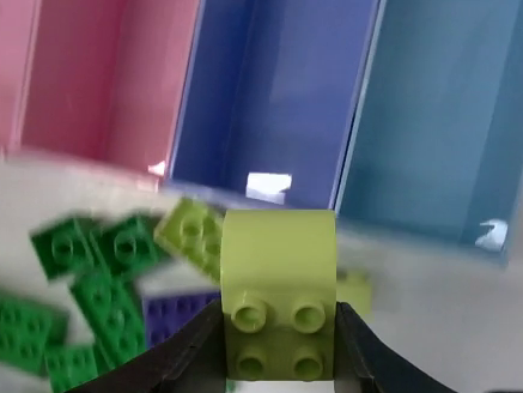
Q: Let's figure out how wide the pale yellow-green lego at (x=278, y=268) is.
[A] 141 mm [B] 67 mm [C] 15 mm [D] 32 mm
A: [D] 32 mm
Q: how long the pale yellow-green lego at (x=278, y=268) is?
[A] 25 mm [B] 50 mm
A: [B] 50 mm
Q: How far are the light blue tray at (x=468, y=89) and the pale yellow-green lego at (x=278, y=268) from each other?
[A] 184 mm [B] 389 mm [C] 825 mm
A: [A] 184 mm
